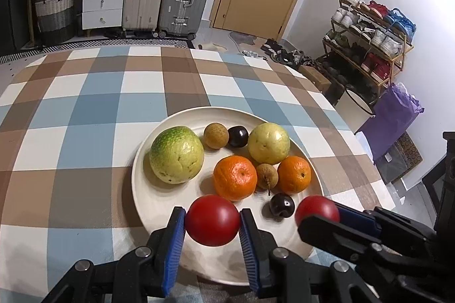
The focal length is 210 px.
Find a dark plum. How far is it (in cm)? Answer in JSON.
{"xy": [282, 206], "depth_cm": 18.6}
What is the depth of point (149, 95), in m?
0.273
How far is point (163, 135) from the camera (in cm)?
16.9
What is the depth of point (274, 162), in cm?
21.0
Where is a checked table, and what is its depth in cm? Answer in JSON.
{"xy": [85, 102], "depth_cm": 23.5}
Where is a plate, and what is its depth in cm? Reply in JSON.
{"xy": [181, 118], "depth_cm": 22.4}
